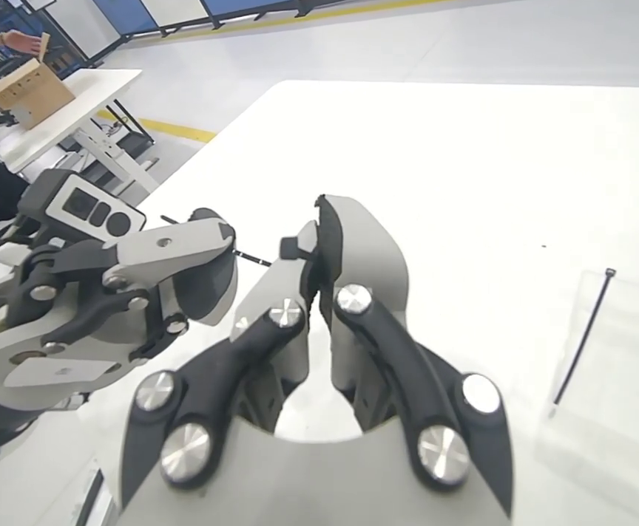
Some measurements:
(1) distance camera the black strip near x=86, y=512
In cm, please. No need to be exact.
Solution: ~103 centimeters
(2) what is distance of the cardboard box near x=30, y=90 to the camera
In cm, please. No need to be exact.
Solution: ~129 centimeters
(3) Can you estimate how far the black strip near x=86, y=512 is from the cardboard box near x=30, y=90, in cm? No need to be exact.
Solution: ~152 centimeters
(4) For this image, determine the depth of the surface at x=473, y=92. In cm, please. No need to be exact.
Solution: ~40 centimeters
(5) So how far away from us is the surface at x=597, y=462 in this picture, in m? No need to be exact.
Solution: ~0.20 meters
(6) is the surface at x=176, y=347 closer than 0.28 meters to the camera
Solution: no
